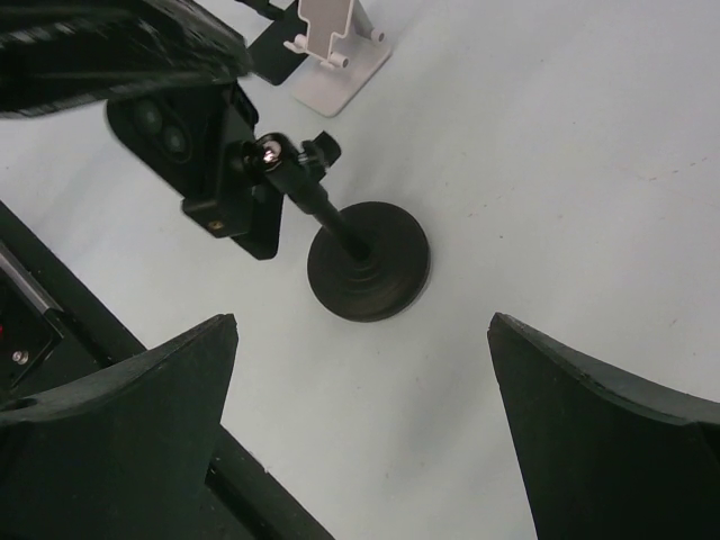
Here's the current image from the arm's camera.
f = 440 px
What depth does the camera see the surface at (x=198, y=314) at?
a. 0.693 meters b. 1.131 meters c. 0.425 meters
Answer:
c
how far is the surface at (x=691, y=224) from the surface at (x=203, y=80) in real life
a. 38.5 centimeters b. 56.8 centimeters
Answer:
a
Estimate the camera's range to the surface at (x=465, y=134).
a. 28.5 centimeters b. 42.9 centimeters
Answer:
b
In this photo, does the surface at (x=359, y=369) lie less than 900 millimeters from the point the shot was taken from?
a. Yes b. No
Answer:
a
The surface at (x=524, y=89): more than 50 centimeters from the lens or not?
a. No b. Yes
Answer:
a
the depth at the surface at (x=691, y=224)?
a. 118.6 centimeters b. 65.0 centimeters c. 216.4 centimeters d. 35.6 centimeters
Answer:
d
